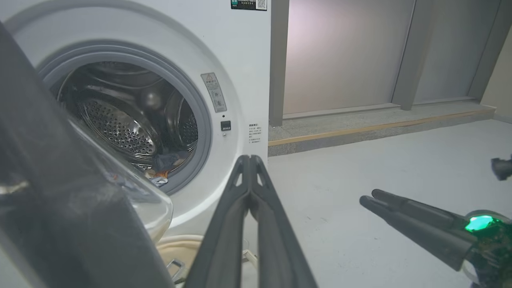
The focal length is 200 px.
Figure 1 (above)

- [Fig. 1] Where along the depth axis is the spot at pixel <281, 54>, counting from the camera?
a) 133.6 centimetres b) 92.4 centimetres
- a)
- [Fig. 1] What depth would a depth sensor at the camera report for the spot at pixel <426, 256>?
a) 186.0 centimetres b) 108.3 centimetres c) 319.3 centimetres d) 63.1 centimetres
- d)
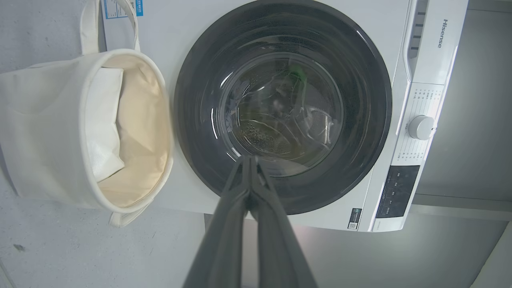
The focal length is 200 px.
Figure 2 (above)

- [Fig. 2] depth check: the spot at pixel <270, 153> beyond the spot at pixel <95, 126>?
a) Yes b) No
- a)
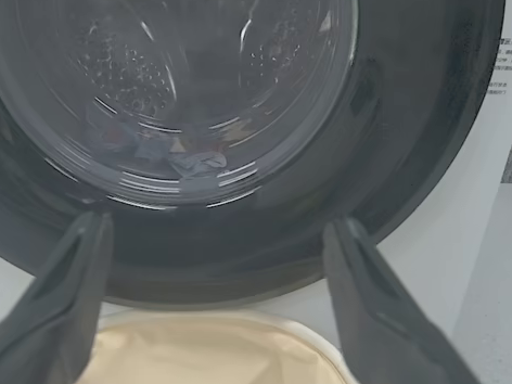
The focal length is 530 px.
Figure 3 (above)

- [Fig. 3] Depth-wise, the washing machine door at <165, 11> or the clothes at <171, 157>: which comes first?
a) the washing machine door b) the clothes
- a)
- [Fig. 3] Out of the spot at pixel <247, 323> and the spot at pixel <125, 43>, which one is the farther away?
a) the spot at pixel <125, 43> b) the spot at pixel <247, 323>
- b)
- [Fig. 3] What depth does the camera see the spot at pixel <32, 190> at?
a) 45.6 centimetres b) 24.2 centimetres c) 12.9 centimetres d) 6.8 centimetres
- a)
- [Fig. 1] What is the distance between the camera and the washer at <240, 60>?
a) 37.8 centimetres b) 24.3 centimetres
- a)
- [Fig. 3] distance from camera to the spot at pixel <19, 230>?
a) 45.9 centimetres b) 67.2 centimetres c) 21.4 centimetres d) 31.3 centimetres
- a)
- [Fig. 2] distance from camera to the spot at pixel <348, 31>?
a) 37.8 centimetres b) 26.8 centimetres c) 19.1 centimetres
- a)
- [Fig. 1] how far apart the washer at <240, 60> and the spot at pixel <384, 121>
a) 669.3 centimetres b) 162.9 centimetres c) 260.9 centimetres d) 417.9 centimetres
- b)
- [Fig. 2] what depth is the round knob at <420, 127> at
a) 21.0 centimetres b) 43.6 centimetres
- b)
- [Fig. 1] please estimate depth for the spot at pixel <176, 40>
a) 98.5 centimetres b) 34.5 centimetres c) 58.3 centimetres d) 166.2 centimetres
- b)
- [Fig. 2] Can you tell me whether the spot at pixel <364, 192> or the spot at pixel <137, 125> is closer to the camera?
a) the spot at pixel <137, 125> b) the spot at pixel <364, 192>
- a)
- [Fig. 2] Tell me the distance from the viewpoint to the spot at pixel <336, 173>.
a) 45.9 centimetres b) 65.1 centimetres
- a)
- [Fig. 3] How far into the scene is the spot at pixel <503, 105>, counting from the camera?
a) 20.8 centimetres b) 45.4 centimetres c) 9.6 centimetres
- b)
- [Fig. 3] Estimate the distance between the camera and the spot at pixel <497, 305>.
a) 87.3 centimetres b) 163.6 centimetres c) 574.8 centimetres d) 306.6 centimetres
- a)
